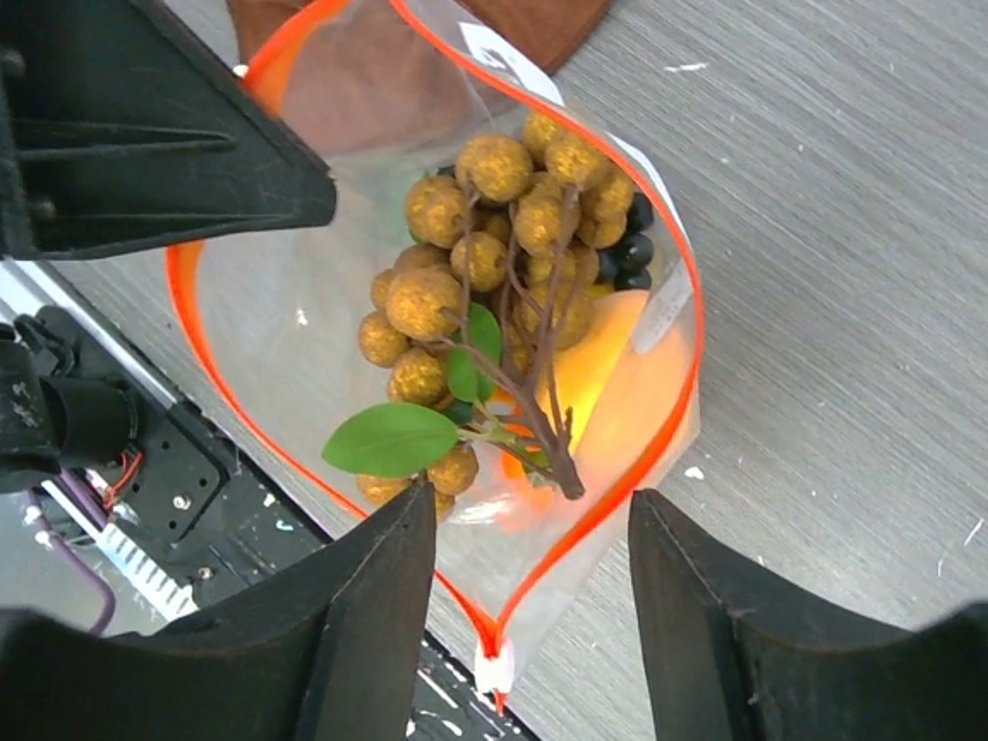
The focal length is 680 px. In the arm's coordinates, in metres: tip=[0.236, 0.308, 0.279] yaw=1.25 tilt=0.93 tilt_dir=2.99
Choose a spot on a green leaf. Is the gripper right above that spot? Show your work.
Green leaf: pixel (395, 438)
Spot straight below the gripper: (633, 464)
Offset right in the image ≈ -0.058 m
Offset up in the image ≈ 0.014 m
Image right, in the arm's axes = (cos(yaw), sin(yaw)) = (cos(1.25), sin(1.25)) = (0.315, 0.949)
Image up, in the arm's axes = (-sin(yaw), cos(yaw)) = (-0.949, 0.315)
Move = offset right × image right + offset up × image up = -0.058 × (0.315, 0.949) + 0.014 × (-0.949, 0.315) = (-0.032, -0.051) m
Goal = tip + move = (0.236, 0.308) + (-0.032, -0.051) = (0.204, 0.257) m
Length of the move = √((-0.032)² + (-0.051)²) = 0.060 m
Lined up (within 0.02 m)? 0.060 ≥ 0.02, so no
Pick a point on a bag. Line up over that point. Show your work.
Bag: pixel (271, 333)
Spot straight below the gripper: (633, 464)
Offset right in the image ≈ -0.248 m
Offset up in the image ≈ 0.088 m
Image right, in the arm's axes = (cos(yaw), sin(yaw)) = (cos(1.25), sin(1.25)) = (0.315, 0.949)
Image up, in the arm's axes = (-sin(yaw), cos(yaw)) = (-0.949, 0.315)
Move = offset right × image right + offset up × image up = -0.248 × (0.315, 0.949) + 0.088 × (-0.949, 0.315) = (-0.162, -0.208) m
Goal = tip + move = (0.236, 0.308) + (-0.162, -0.208) = (0.074, 0.100) m
Length of the move = √((-0.162)² + (-0.208)²) = 0.264 m
Already lined up (within 0.02 m)? 0.264 ≥ 0.02, so no
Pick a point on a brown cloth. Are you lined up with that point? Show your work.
Brown cloth: pixel (546, 30)
Spot straight below the gripper: (633, 464)
Offset right in the image ≈ -0.050 m
Offset up in the image ≈ 0.268 m
Image right, in the arm's axes = (cos(yaw), sin(yaw)) = (cos(1.25), sin(1.25)) = (0.315, 0.949)
Image up, in the arm's axes = (-sin(yaw), cos(yaw)) = (-0.949, 0.315)
Move = offset right × image right + offset up × image up = -0.050 × (0.315, 0.949) + 0.268 × (-0.949, 0.315) = (-0.270, 0.037) m
Goal = tip + move = (0.236, 0.308) + (-0.270, 0.037) = (-0.034, 0.345) m
Length of the move = √((-0.270)² + 0.037²) = 0.273 m
Lined up (within 0.02 m)? 0.273 ≥ 0.02, so no
